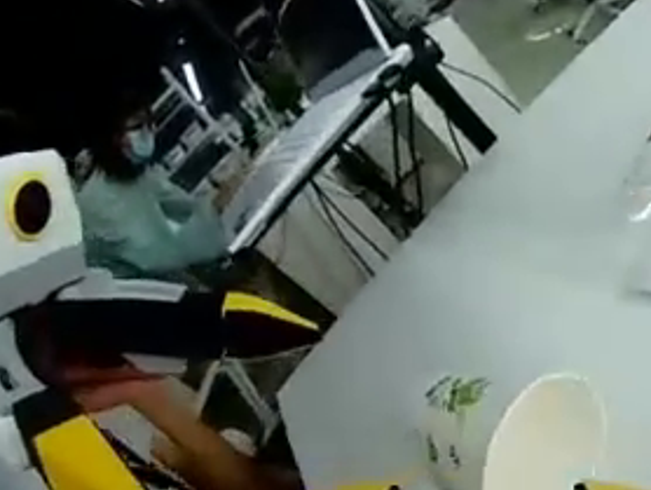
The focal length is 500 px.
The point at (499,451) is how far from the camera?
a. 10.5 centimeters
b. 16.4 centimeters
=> b.
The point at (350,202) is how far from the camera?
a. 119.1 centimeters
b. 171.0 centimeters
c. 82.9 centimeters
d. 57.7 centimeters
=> b.
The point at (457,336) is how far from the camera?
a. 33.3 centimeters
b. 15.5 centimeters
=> a.
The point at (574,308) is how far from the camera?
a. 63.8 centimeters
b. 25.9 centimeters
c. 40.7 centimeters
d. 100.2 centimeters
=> b.
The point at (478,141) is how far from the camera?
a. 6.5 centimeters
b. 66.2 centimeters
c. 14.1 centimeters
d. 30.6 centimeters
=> b.
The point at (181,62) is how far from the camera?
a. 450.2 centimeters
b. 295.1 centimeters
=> a.
